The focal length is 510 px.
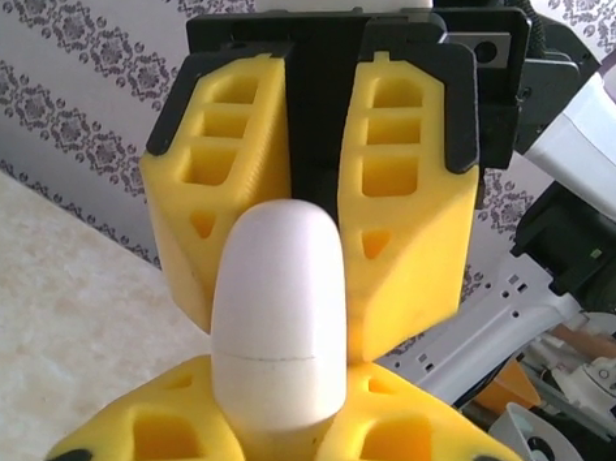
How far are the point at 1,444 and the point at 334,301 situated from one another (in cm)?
43.3

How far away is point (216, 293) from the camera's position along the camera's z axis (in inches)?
3.03

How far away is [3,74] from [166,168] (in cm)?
74.2

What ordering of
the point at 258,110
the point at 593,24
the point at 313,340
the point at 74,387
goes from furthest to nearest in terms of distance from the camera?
the point at 593,24, the point at 74,387, the point at 258,110, the point at 313,340

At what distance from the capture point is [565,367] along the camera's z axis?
1373 millimetres

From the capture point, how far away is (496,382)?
3.189ft

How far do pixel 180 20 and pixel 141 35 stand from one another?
0.059 m

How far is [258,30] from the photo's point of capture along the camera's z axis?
0.450ft

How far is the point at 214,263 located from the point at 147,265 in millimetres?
654

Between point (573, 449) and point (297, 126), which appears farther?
point (573, 449)

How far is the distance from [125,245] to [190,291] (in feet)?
2.429

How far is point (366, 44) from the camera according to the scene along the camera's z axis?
0.400 ft

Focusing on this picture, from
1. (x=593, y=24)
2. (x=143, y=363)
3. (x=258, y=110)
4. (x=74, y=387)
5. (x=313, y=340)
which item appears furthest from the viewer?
(x=593, y=24)

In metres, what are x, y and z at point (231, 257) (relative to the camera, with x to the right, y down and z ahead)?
(-0.012, 0.004, 0.078)

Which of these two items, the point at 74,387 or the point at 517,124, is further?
the point at 74,387

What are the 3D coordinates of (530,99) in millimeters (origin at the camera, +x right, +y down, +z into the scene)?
(100, -59, 233)

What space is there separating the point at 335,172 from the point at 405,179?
2.30 inches

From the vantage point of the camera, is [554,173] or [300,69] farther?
[554,173]

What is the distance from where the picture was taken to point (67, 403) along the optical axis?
0.460 meters

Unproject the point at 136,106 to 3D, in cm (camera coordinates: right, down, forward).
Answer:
(-24.4, -17.6, 70.5)

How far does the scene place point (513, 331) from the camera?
437mm

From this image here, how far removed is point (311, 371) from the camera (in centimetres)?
7.2

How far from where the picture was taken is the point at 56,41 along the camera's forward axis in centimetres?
67.1
